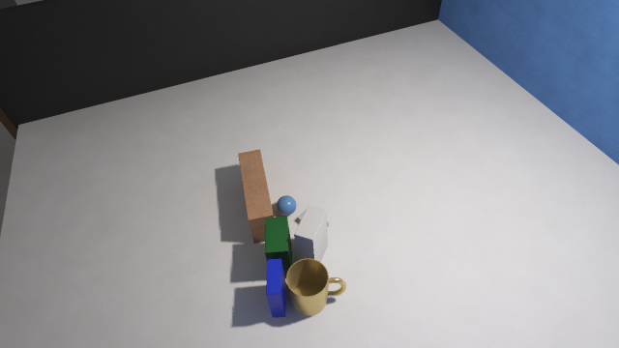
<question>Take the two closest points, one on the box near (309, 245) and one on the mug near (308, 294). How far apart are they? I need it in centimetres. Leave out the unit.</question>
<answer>1.6</answer>
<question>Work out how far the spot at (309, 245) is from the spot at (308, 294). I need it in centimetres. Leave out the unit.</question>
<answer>10.6</answer>
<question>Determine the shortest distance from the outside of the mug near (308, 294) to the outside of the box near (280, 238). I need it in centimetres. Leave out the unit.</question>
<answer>1.9</answer>
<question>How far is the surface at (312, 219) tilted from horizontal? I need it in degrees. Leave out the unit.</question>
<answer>0</answer>
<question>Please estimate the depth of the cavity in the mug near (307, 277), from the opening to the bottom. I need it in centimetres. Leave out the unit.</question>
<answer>7.8</answer>
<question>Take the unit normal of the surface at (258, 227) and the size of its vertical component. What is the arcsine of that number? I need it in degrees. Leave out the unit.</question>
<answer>0</answer>
